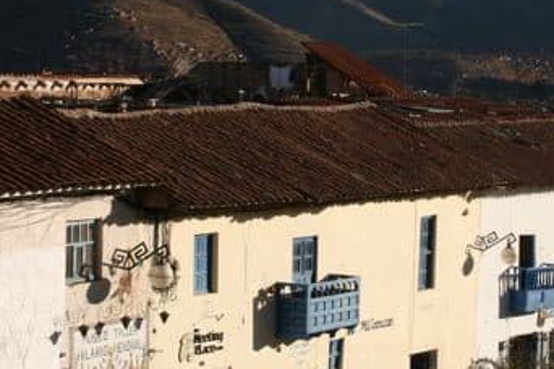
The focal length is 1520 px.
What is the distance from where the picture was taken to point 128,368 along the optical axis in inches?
876

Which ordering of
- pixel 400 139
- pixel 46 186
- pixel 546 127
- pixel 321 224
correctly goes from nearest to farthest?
pixel 46 186 → pixel 321 224 → pixel 400 139 → pixel 546 127

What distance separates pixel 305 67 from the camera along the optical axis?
4631 centimetres

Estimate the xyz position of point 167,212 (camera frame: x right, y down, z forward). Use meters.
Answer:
(-1.61, 0.41, 22.53)

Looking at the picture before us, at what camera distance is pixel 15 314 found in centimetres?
2061

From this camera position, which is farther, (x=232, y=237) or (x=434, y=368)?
(x=434, y=368)

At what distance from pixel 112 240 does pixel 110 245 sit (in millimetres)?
76

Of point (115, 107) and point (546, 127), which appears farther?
point (546, 127)

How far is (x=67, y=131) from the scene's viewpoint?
891 inches

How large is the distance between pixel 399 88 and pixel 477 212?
21.3 m

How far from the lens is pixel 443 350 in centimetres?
2861

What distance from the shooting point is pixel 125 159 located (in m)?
22.5

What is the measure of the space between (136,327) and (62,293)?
1544 mm

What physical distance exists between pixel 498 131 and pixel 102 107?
9.81 m

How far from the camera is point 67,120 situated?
2308 centimetres

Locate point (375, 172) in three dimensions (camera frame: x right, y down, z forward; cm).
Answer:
(176, -22, 2717)

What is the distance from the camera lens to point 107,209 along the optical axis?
21.9m

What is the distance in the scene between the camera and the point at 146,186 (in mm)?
22000

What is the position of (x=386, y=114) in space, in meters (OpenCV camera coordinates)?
(2.28, -1.47, 31.53)

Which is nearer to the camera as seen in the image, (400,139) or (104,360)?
(104,360)

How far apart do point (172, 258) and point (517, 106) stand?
2135cm

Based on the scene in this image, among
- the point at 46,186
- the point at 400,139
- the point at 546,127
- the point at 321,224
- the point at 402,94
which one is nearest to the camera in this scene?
the point at 46,186

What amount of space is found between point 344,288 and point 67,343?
5661 millimetres
